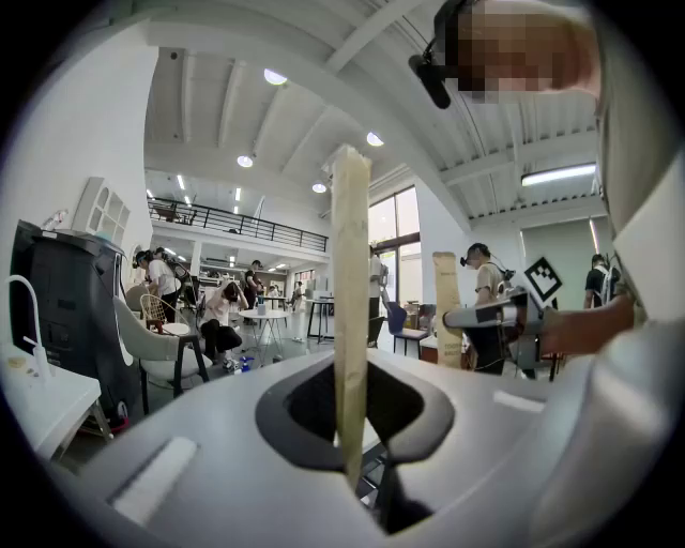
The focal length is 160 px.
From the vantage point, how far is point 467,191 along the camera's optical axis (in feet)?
7.254

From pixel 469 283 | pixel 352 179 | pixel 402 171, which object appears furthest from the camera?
pixel 402 171

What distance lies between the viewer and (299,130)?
12.024 ft

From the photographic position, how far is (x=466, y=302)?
2.928 metres

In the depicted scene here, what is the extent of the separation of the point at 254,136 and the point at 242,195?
2217 mm

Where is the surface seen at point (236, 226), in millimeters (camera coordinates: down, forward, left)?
(-1614, 5077, 3993)

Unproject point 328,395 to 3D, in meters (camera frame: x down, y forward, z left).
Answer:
(0.072, 0.078, 0.010)

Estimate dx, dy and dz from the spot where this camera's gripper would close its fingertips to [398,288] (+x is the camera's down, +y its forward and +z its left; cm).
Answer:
(49.8, 463.2, -162.2)

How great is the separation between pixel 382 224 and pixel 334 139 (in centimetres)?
317.3

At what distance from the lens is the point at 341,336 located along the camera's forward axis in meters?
0.077

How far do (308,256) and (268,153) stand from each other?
4216mm

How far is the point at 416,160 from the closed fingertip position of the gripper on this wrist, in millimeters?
2070

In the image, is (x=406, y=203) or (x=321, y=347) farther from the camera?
(x=406, y=203)

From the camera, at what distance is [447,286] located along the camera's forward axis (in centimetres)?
23.9

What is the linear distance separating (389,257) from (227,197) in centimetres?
618.4

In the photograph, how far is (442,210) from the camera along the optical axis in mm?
3557

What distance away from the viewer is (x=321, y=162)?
4.915 meters

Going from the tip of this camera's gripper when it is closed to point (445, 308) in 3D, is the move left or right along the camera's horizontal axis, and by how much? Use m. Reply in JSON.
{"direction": "right", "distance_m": 0.158}

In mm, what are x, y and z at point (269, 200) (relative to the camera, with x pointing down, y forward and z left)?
(-2776, 5712, 3024)

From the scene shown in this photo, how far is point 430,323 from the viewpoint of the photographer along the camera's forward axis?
3121 mm

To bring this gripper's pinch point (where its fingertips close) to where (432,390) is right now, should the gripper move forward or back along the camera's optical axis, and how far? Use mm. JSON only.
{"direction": "back", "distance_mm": 56}

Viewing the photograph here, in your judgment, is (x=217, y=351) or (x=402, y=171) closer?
(x=217, y=351)

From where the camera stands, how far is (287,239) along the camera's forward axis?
20.490ft

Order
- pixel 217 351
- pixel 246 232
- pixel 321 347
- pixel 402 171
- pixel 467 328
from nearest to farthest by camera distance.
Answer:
pixel 467 328, pixel 217 351, pixel 321 347, pixel 402 171, pixel 246 232

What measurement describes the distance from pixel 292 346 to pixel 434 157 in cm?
341.8

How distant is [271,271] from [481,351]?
676.1cm

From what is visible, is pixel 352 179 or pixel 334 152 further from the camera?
pixel 334 152
